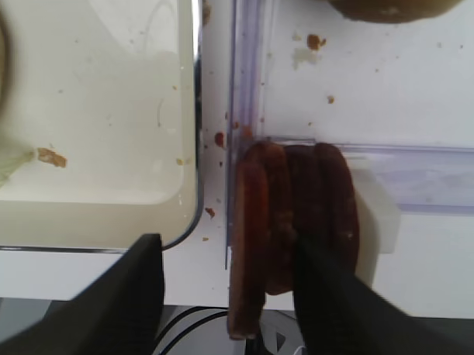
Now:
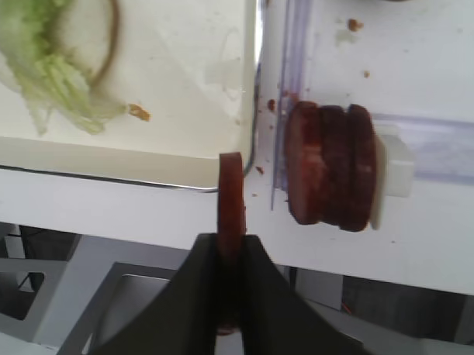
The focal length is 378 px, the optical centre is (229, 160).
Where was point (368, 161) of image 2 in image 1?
[349, 225]
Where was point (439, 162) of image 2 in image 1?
[414, 192]
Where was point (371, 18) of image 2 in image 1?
[334, 35]
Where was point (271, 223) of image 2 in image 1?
[229, 269]
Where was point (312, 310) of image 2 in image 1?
on the gripper
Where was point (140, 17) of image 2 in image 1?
[37, 39]
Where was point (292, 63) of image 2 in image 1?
[242, 89]
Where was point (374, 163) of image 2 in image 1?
[357, 227]
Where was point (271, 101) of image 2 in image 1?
[219, 135]
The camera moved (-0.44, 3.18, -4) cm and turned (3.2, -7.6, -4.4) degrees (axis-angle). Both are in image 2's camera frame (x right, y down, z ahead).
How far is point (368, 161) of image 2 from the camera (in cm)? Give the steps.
Same point in image 1: (349, 225)
Lens distortion: small
With the camera's turn undone = (349, 225) rotated by (-3.2, 7.6, 4.4) degrees = (402, 263)
Parallax in y = 263 - 161 = 102 px
Pixels from centre = 263 - 160 = 103 px
Depth = (focal length * move down - pixels from centre * move ahead) / parallax = (378 * 3.18 - 103 * (-4)) / 102 = (1202.04 - (-412)) / 102 = 1614.04 / 102 = 15.8 cm
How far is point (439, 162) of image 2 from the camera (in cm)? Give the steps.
Same point in image 1: (414, 192)
Lens distortion: small
With the camera's turn undone = (414, 192) rotated by (-3.2, 7.6, 4.4) degrees = (478, 234)
Parallax in y = 234 - 162 = 72 px
Pixels from centre = 234 - 160 = 74 px
Depth = (focal length * move down - pixels from centre * move ahead) / parallax = (378 * 3.18 - 74 * (-4)) / 72 = (1202.04 - (-296)) / 72 = 1498.04 / 72 = 20.8 cm
